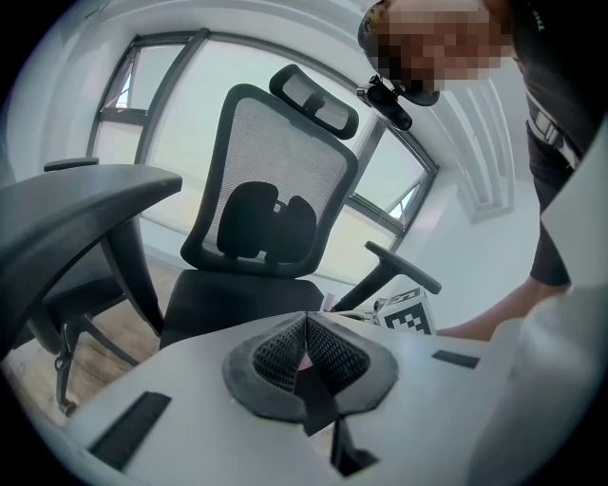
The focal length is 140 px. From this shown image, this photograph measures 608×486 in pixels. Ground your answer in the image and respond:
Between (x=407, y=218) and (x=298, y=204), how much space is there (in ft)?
5.119

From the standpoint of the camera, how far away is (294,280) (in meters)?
0.589

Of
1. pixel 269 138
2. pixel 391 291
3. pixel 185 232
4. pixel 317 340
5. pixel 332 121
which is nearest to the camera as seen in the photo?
pixel 317 340

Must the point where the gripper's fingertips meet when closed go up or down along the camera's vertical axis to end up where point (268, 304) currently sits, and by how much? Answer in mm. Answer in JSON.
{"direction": "down", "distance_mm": 135}

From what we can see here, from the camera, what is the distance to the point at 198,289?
1.041ft

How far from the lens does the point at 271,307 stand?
1.324 ft

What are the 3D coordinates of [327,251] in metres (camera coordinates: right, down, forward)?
(0.218, 0.085, 1.402)

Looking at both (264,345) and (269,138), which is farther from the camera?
(269,138)

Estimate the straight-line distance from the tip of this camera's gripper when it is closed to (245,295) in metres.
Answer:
0.356

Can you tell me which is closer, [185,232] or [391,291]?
[185,232]

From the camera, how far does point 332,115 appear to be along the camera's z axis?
0.450m

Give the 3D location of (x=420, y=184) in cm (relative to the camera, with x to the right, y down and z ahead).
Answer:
(135.0, -68.2, 134.7)

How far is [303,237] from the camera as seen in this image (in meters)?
0.516

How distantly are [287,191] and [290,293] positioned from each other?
356 millimetres

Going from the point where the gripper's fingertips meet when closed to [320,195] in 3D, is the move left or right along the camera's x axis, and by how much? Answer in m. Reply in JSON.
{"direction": "right", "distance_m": 0.049}

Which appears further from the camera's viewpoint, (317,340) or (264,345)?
(317,340)

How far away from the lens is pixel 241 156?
0.350 meters

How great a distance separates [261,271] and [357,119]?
71.1cm

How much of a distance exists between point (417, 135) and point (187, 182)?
2.115m

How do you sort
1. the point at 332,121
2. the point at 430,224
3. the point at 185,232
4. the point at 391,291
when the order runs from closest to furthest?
1. the point at 332,121
2. the point at 185,232
3. the point at 430,224
4. the point at 391,291

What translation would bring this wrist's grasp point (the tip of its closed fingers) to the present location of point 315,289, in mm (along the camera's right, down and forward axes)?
(37, 145, 479)

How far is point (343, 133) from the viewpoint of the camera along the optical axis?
48.3 cm

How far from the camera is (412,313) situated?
0.142m

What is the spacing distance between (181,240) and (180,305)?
1.050 meters

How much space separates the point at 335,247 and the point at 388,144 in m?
1.137

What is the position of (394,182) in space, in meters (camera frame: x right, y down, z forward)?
(0.936, -0.628, 1.294)

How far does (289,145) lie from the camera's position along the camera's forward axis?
41.5 cm
